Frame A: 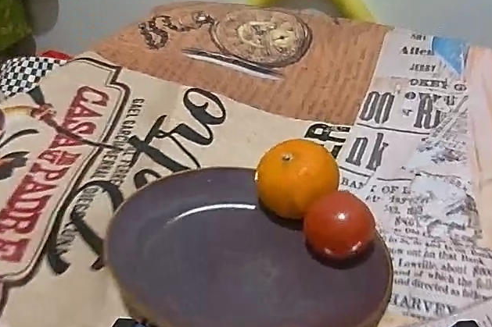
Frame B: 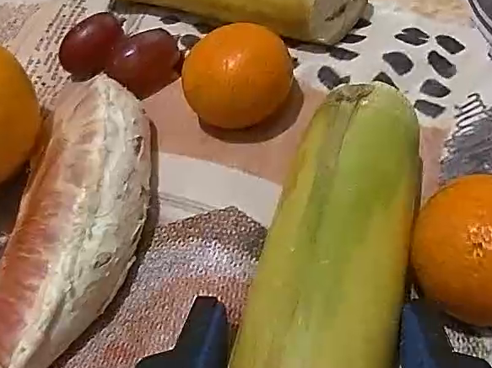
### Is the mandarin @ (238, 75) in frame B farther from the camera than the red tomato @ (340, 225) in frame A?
nope

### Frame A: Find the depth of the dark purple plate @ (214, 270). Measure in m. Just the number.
0.323

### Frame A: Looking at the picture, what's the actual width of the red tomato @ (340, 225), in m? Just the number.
0.050

